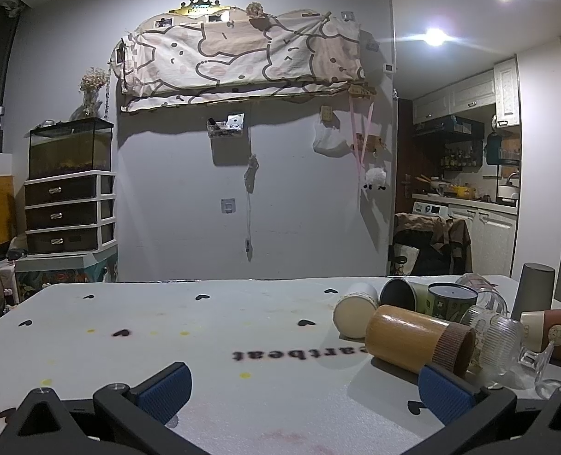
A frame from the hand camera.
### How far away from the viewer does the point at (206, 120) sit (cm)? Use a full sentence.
The depth of the point at (206, 120) is 125.7 centimetres.

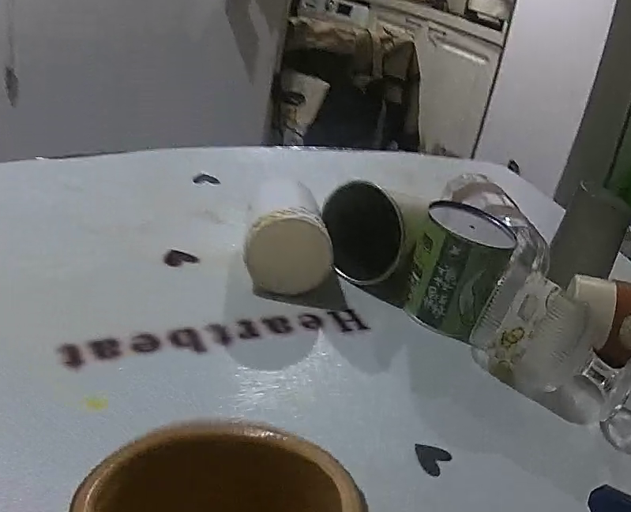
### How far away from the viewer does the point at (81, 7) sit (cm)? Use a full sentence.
The depth of the point at (81, 7) is 103.6 centimetres.

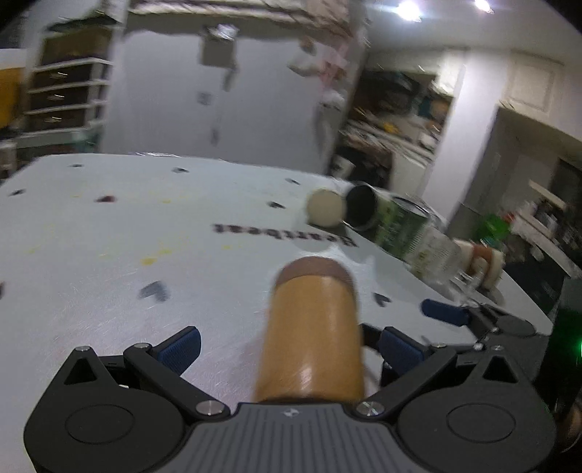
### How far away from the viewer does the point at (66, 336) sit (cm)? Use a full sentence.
The depth of the point at (66, 336) is 15.5 centimetres.

